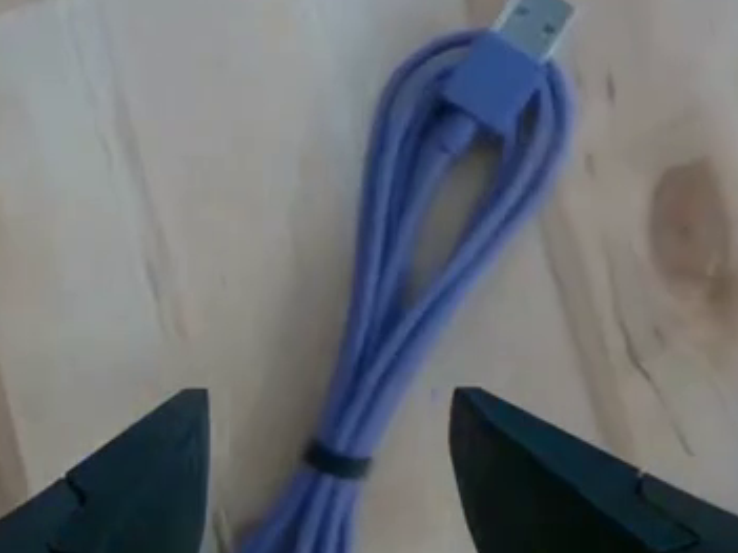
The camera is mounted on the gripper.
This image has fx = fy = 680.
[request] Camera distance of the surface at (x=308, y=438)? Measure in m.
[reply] roughly 0.149 meters
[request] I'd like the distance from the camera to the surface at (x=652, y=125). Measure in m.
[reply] roughly 0.154 meters
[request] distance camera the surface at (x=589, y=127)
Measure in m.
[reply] roughly 0.153 meters
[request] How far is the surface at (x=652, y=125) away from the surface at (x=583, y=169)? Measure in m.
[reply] roughly 0.017 meters
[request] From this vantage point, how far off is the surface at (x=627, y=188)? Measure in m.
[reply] roughly 0.153 meters
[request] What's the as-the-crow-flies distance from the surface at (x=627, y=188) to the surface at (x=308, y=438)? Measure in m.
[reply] roughly 0.087 meters
